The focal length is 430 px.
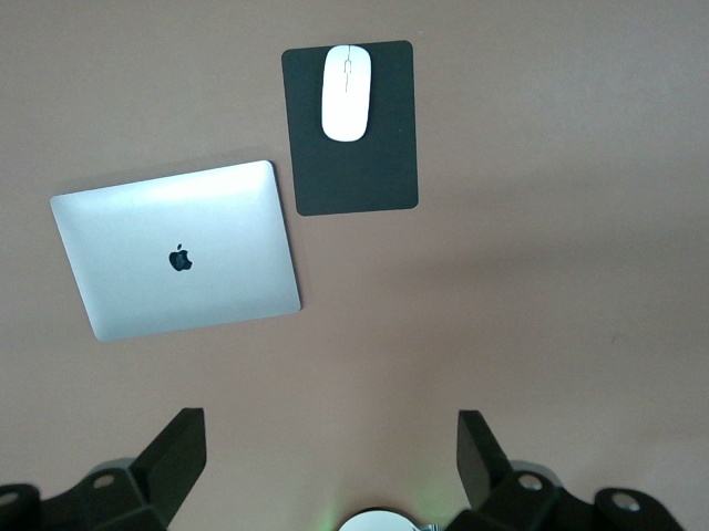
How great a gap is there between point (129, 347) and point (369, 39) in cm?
54.5

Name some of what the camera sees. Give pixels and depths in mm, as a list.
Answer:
- mouse (346, 76): 523 mm

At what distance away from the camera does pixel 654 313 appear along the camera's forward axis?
623 mm

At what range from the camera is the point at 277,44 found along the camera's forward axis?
532 millimetres

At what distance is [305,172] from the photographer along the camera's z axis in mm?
571

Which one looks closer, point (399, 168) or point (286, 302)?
point (399, 168)

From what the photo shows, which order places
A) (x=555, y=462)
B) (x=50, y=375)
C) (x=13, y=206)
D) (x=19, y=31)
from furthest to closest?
(x=555, y=462), (x=50, y=375), (x=13, y=206), (x=19, y=31)

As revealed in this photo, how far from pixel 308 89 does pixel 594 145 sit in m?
0.382

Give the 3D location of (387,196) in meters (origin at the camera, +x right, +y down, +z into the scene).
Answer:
(0.039, -0.100, 0.578)

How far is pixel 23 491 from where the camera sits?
3.89 inches

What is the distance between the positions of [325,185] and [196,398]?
0.379 m

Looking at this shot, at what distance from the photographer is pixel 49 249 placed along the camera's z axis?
0.594m

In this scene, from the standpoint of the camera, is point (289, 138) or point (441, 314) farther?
point (441, 314)

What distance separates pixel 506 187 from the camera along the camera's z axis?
0.576 meters

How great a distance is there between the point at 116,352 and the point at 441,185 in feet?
1.737

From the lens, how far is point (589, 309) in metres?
0.621

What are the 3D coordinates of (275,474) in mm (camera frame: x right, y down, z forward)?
(-133, 329, 688)

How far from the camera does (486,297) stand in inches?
24.21
